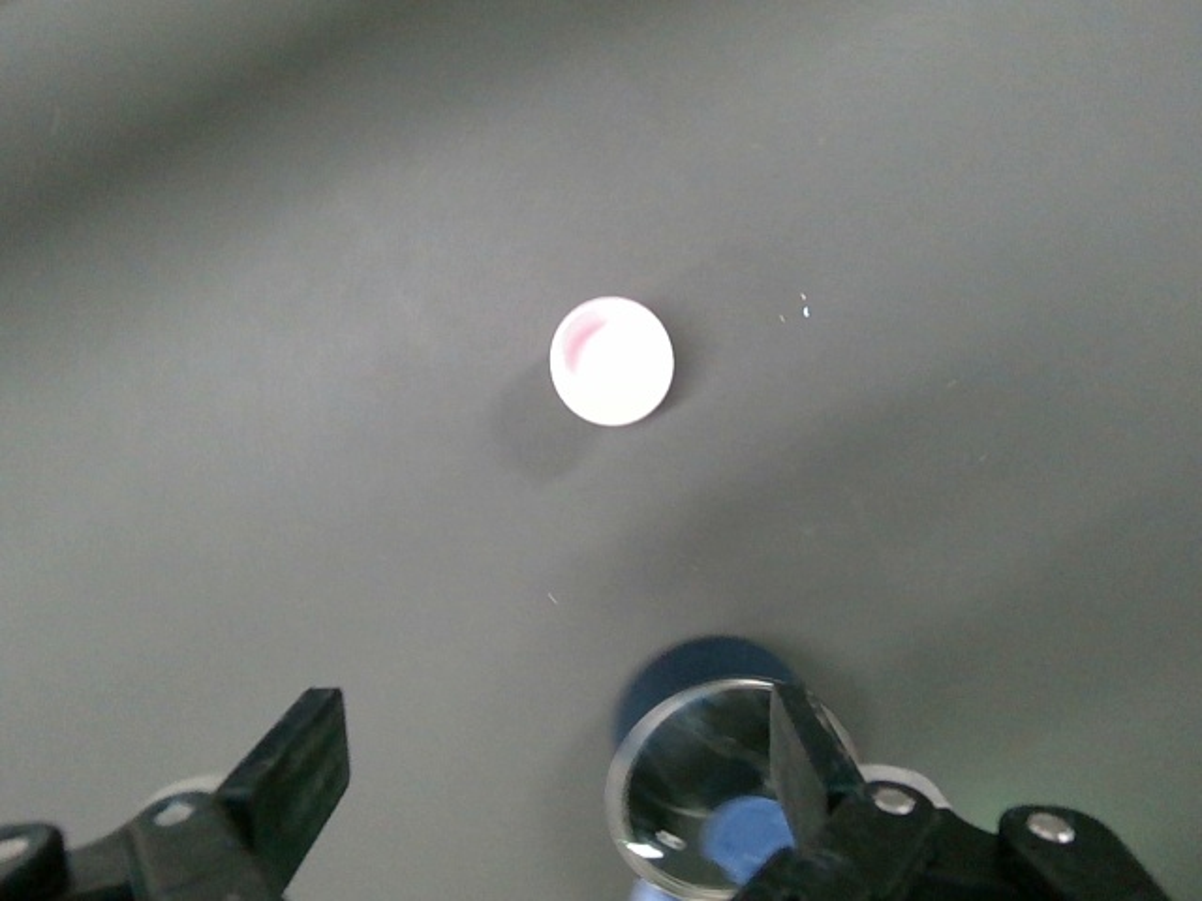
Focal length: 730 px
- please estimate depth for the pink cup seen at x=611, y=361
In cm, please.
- around 49.4 cm
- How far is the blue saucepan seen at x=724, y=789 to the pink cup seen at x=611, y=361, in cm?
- around 30.2 cm
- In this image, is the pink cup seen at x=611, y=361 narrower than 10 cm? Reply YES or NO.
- YES
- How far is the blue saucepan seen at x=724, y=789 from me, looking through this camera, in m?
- around 0.495 m
